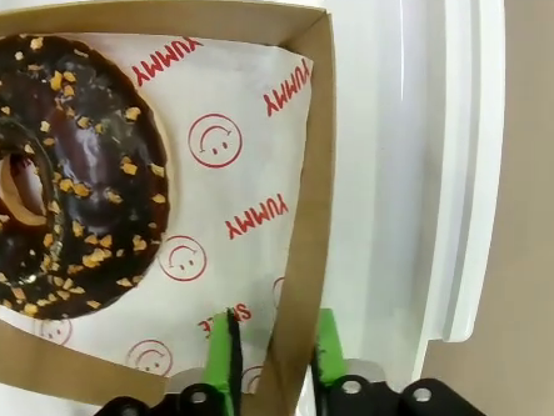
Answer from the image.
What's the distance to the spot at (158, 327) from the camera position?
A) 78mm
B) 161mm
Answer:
B) 161mm
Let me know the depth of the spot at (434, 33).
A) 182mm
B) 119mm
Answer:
B) 119mm
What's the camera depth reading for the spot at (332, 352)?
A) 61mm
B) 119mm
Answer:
B) 119mm
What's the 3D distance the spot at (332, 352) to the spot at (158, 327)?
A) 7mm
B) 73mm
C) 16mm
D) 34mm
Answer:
B) 73mm
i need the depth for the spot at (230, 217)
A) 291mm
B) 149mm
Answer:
B) 149mm
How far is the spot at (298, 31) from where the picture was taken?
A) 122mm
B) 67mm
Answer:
A) 122mm
